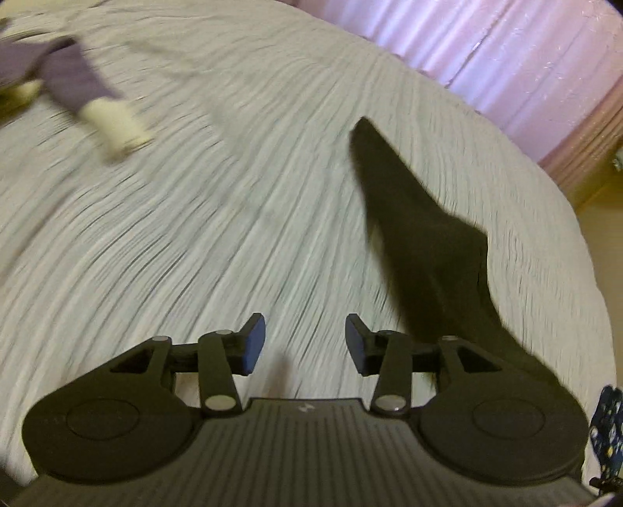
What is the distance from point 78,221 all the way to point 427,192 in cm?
42.3

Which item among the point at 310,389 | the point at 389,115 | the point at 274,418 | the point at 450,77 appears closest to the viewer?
the point at 274,418

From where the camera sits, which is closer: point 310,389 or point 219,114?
point 310,389

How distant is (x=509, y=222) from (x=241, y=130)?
21.10 inches

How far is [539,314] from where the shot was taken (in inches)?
15.60

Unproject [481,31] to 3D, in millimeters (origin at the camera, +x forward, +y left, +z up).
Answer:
(954, -884, 1132)

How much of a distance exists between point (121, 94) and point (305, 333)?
355 mm

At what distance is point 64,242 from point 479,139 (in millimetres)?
914

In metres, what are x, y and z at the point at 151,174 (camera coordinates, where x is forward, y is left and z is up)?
(0.252, 0.151, 0.079)

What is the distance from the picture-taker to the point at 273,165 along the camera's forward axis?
1.040 ft

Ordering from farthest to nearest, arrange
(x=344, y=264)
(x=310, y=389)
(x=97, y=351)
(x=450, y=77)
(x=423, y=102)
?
(x=450, y=77), (x=423, y=102), (x=344, y=264), (x=310, y=389), (x=97, y=351)

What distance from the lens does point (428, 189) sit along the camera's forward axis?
419 millimetres

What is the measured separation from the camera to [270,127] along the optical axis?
349 millimetres

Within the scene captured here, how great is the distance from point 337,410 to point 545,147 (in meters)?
2.033

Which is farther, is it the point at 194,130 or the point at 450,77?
the point at 450,77

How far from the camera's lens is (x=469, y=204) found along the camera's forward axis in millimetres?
456

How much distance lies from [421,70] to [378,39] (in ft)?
0.917

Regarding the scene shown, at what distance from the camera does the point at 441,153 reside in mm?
514

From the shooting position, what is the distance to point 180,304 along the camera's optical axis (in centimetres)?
19.7

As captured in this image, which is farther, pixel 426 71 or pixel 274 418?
pixel 426 71

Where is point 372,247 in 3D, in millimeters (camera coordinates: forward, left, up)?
(313, -72, 9)

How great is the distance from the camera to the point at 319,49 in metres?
0.568

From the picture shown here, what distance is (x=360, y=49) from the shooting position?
69.0 centimetres
